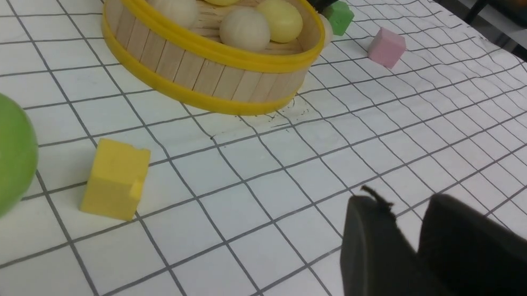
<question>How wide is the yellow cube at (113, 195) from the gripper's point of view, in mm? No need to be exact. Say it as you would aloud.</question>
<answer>Thirty-three millimetres</answer>
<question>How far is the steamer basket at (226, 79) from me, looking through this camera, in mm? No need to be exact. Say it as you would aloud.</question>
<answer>Four hundred nine millimetres</answer>
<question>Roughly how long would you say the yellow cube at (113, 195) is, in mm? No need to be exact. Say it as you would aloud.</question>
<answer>Forty-seven millimetres</answer>
